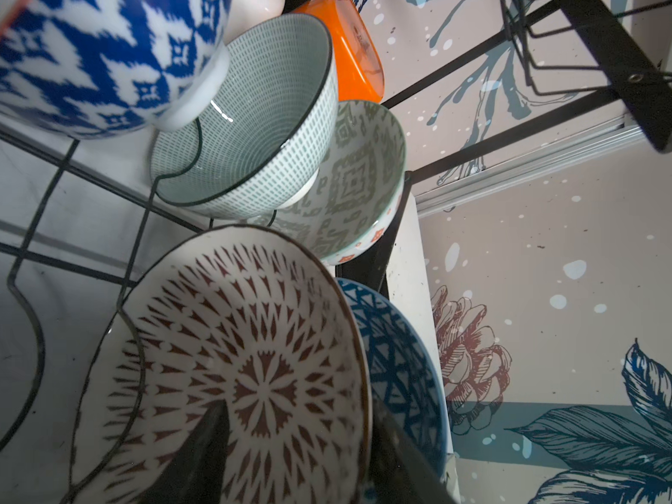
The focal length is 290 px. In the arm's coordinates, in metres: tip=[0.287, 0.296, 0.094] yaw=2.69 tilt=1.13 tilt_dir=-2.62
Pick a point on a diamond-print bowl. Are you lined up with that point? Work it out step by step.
Diamond-print bowl: pixel (407, 381)
Spot straight below the gripper: (294, 414)
Offset right in the picture ≈ 0.048 m
Offset up in the picture ≈ 0.009 m
Picture right, in the arm's axes = (cos(yaw), sin(yaw)) = (cos(2.69), sin(2.69)) = (-0.900, 0.436)
Picture up, in the arm's axes = (-sin(yaw), cos(yaw)) = (-0.436, -0.900)
Move = offset right · picture right + offset up · picture up = 0.048 · (-0.900, 0.436) + 0.009 · (-0.436, -0.900) = (-0.047, 0.013) m
Target = tip + move = (0.287, 0.296) + (-0.047, 0.013) = (0.240, 0.309) m
Distance to move = √((-0.047)² + 0.013²) = 0.049 m
Lined up (within 0.02 m)? 0.049 ≥ 0.02, so no
